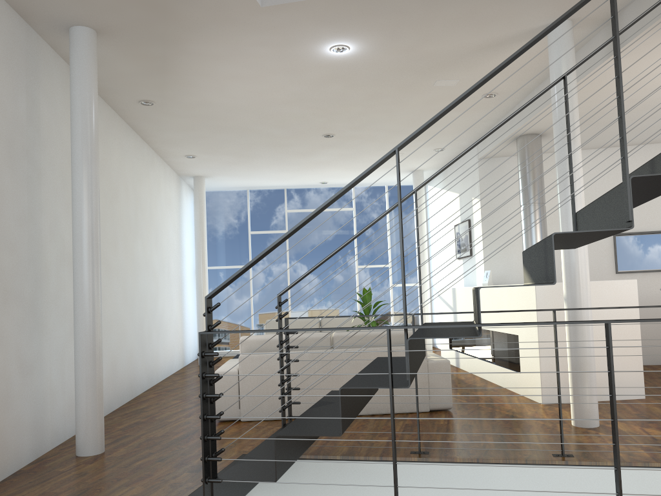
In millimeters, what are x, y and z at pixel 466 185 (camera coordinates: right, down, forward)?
(1552, -883, 6537)

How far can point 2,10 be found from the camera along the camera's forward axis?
292 cm

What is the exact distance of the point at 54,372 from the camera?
338 cm

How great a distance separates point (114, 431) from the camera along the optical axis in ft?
12.2

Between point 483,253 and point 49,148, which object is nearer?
point 49,148

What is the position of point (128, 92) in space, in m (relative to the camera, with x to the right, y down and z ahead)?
(-1.52, -1.28, 4.31)

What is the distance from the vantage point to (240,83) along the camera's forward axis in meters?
4.22

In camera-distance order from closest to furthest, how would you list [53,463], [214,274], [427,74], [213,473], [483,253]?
[213,473]
[53,463]
[427,74]
[483,253]
[214,274]

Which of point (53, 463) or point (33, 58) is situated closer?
point (53, 463)

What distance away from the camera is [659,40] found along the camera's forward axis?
3.27 m

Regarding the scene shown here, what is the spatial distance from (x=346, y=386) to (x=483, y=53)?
278 centimetres

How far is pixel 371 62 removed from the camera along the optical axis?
155 inches

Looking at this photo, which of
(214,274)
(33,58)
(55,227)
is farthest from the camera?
(214,274)

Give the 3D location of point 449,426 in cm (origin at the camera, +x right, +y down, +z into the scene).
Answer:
(72, 99, 346)

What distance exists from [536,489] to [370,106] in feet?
10.8

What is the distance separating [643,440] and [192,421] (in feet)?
8.99

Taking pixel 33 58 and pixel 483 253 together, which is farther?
pixel 483 253

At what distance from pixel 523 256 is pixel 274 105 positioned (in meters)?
2.74

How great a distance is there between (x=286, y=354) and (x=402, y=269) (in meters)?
1.20

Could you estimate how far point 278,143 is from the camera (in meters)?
5.90

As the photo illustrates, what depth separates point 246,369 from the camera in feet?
12.6

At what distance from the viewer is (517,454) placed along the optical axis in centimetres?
283

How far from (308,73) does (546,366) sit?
267cm
